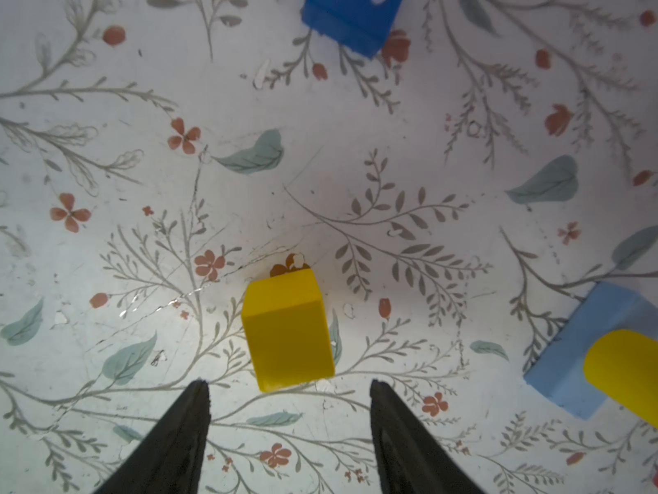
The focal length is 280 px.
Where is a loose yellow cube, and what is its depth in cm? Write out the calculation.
Location: (286, 329)
Endpoints: (246, 340), (326, 321)
Apparent size = sqrt((326 - 246)^2 + (340 - 321)^2) = 82 px
Physical size: about 2.9 cm
Distance = focal length * physical size / apparent size = 280 * 2.9 / 82 = 9.9 cm
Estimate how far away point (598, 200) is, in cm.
12.7
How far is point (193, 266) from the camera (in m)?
0.12
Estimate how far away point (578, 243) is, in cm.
13.2
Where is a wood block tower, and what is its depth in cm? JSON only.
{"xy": [598, 342], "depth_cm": 12.7}
